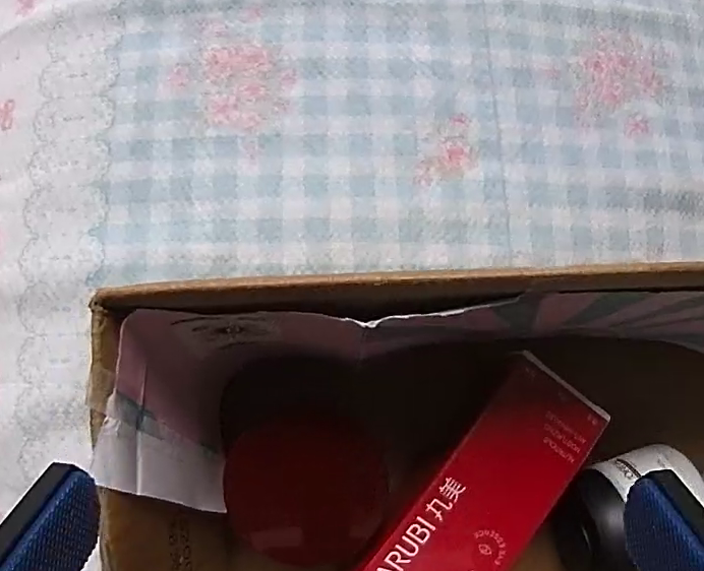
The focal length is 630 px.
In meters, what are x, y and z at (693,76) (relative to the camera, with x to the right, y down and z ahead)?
(0.165, -0.102, 0.260)

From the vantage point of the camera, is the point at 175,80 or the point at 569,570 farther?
the point at 175,80

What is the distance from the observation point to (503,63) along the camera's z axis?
0.256 m

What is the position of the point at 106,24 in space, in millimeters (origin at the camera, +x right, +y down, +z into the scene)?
(-112, -119, 253)

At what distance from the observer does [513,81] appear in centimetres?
25.5

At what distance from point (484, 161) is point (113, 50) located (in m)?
0.169

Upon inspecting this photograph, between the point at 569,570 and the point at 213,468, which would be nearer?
the point at 213,468

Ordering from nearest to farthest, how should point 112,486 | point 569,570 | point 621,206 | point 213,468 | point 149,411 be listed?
point 112,486, point 149,411, point 213,468, point 569,570, point 621,206

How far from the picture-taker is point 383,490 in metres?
0.187

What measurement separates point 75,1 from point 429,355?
0.227 meters

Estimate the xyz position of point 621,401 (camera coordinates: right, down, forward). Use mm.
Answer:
(109, 47, 234)

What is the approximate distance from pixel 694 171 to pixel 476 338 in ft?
0.446

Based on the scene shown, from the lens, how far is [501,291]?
0.487ft

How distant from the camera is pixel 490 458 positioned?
0.193 meters

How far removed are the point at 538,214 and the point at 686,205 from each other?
0.073 m

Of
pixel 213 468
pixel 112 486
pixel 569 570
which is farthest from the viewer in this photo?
pixel 569 570

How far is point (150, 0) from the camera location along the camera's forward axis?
0.255 m

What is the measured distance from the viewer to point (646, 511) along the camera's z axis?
0.092 m

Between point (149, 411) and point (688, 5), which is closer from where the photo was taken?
point (149, 411)

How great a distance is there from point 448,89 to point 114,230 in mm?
149

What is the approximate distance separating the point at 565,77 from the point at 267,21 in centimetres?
13.3

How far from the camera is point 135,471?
14.3 cm

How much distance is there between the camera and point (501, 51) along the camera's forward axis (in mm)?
257
